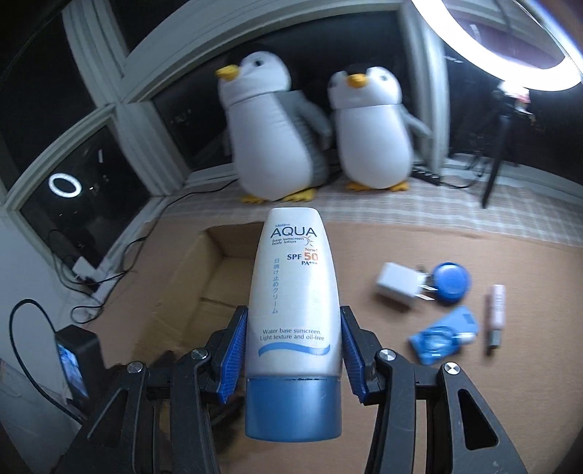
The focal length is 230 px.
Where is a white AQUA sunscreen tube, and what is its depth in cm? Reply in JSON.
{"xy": [293, 291], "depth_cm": 10.5}
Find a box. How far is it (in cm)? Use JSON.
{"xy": [189, 280], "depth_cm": 29.7}
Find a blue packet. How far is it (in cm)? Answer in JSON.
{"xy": [442, 337], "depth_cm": 17.5}
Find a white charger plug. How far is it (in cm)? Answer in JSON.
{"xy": [399, 286], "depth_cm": 21.7}
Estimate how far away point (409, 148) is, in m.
0.292
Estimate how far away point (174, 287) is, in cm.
27.3
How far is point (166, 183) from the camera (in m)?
0.613
